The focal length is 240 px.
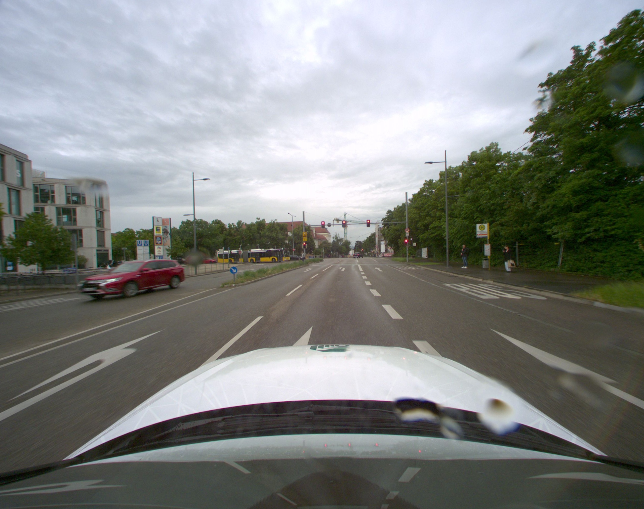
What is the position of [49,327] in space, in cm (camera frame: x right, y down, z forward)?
(-688, 182, 598)

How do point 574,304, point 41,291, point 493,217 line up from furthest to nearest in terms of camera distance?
point 493,217
point 41,291
point 574,304

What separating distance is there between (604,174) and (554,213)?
2.68 metres

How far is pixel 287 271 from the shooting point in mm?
21215

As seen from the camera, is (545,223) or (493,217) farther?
(493,217)

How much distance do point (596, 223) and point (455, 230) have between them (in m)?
11.8

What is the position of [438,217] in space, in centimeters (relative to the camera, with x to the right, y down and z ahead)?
(1556, -495, 3352)

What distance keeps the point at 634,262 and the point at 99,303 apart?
2231 centimetres

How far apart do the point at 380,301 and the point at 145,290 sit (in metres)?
11.1

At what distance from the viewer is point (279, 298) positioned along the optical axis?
8.22 meters

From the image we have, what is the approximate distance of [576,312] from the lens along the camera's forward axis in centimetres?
607

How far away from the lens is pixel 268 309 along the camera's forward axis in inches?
261

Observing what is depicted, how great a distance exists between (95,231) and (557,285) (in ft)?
217

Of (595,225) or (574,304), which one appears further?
(595,225)

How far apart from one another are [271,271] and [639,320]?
19.3 m

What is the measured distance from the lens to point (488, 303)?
7258 millimetres

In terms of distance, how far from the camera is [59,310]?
8685mm

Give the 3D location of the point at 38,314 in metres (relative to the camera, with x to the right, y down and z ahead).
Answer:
(-9.44, 1.99, 7.91)

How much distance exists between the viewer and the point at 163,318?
20.0 feet

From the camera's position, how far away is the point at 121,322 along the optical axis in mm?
5973

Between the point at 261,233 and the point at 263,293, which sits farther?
the point at 261,233

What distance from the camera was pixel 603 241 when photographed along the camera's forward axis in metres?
12.2

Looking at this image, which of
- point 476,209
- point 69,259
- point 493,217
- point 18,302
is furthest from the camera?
point 69,259
